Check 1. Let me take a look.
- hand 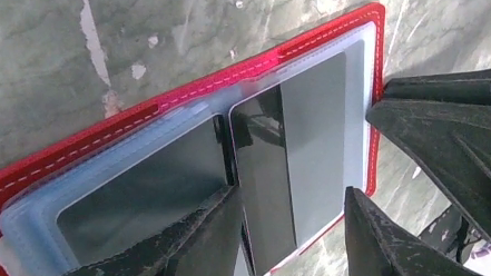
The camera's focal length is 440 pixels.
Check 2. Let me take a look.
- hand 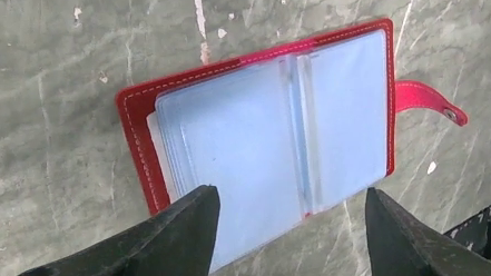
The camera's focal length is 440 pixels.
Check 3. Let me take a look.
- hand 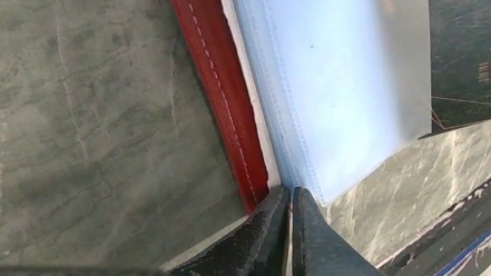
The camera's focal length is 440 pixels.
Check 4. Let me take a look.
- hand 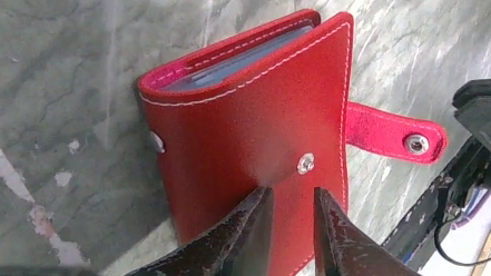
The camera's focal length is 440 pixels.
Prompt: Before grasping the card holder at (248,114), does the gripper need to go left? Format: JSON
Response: {"answer": true}

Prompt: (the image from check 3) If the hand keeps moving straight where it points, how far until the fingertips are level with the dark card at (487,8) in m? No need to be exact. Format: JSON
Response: {"answer_m": 0.04}

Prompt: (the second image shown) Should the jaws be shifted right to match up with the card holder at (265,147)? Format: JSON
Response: {"answer": false}

